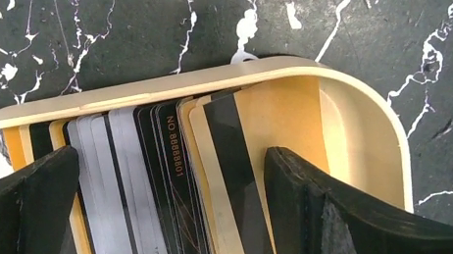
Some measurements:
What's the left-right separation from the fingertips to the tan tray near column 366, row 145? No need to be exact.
Right 3 inches.

